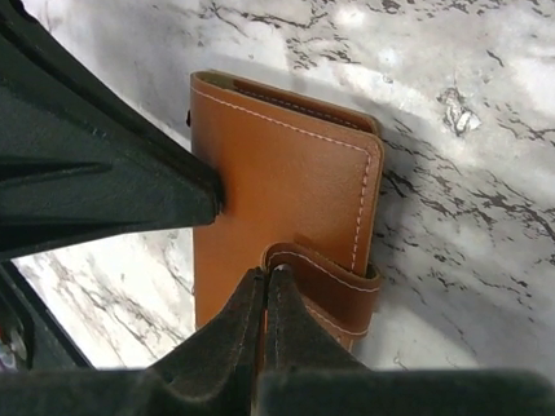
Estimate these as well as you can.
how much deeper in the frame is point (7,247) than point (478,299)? 0.022 m.
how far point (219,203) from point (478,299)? 0.085 m.
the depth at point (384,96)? 0.134 m.
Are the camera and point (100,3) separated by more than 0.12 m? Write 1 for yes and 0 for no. 1
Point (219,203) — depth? 0.170 m.
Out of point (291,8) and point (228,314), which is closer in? Point (228,314).
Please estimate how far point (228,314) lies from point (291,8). 0.092 m.
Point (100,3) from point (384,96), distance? 0.148 m.
